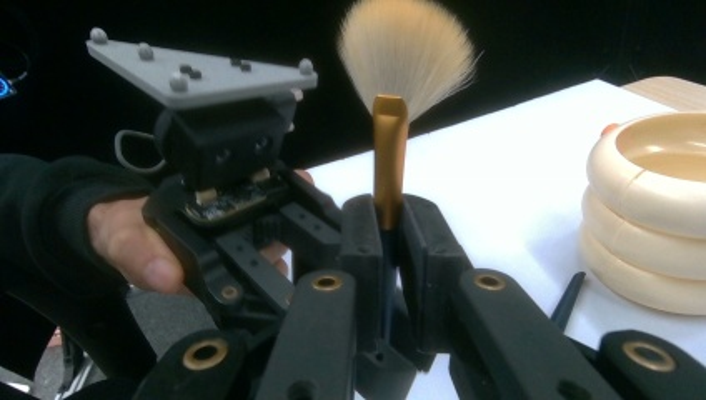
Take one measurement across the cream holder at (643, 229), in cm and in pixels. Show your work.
Real size ≈ 12.0 cm
Opposite edges: (643, 119), (643, 304)
Apparent size = 304 - 119 = 185 px
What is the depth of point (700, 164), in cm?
24.1
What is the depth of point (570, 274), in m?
0.270
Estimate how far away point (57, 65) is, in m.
0.841
